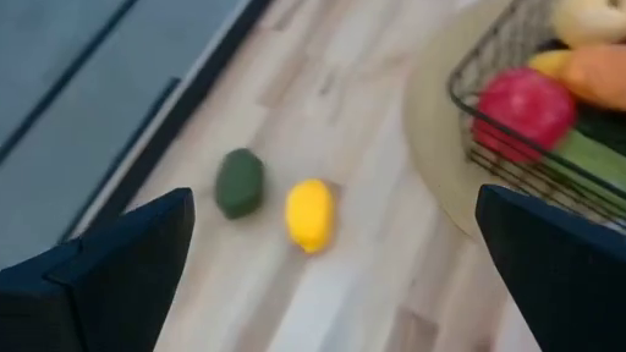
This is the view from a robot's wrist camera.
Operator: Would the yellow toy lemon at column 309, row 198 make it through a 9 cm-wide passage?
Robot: Yep
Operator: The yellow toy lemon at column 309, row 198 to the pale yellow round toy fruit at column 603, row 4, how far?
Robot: 33 cm
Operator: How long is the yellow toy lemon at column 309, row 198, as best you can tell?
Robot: 7 cm
